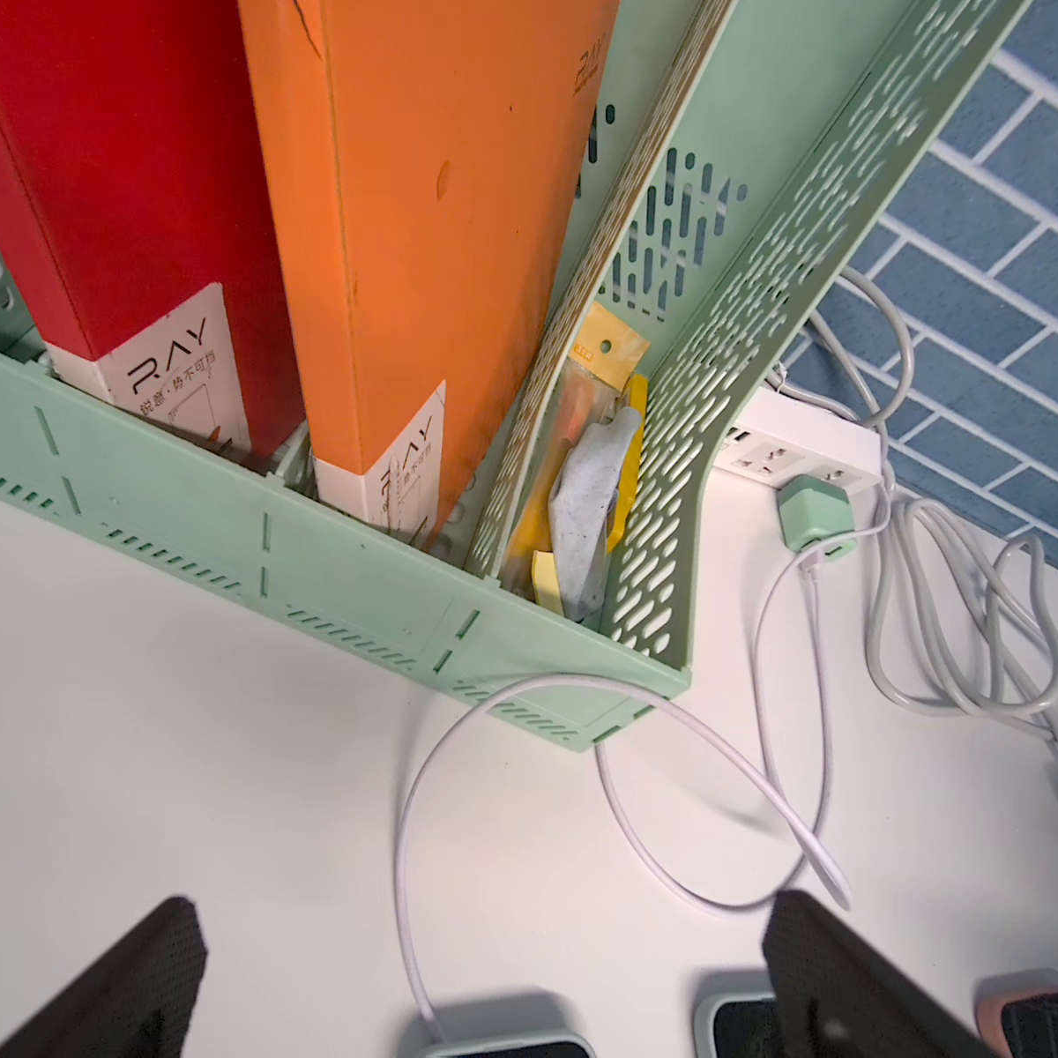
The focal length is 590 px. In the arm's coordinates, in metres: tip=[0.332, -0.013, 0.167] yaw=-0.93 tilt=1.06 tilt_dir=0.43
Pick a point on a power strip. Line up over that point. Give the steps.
Power strip: at (788, 438)
Going straight down, the gripper lands at: (338, 933)
Gap right in the picture ≈ 0.249 m
Gap up in the picture ≈ 0.260 m
Picture right, in the arm's axes = (cos(yaw), sin(yaw)) = (cos(-0.93), sin(-0.93)) = (0.598, -0.802)
Picture up, in the arm's axes = (-sin(yaw), cos(yaw)) = (0.802, 0.598)
Move = gap right · picture right + gap up · picture up = 0.249 · (0.598, -0.802) + 0.260 · (0.802, 0.598) = (0.357, -0.044) m
Target = tip + move = (0.332, -0.013) + (0.357, -0.044) = (0.689, -0.057) m
Distance to move = √(0.357² + (-0.044)²) = 0.360 m
Lined up to begin with (within 0.02 m)? 0.360 ≥ 0.02, so no
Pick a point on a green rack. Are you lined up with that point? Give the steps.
Green rack: at (830, 90)
Going straight down, the gripper lands at: (338, 933)
Gap right in the picture ≈ 0.162 m
Gap up in the picture ≈ 0.319 m
Picture right, in the arm's axes = (cos(yaw), sin(yaw)) = (cos(-0.93), sin(-0.93)) = (0.598, -0.802)
Picture up, in the arm's axes = (-sin(yaw), cos(yaw)) = (0.802, 0.598)
Move = gap right · picture right + gap up · picture up = 0.162 · (0.598, -0.802) + 0.319 · (0.802, 0.598) = (0.353, 0.061) m
Target = tip + move = (0.332, -0.013) + (0.353, 0.061) = (0.685, 0.048) m
Distance to move = √(0.353² + 0.061²) = 0.358 m
Lined up (within 0.02 m)? 0.358 ≥ 0.02, so no
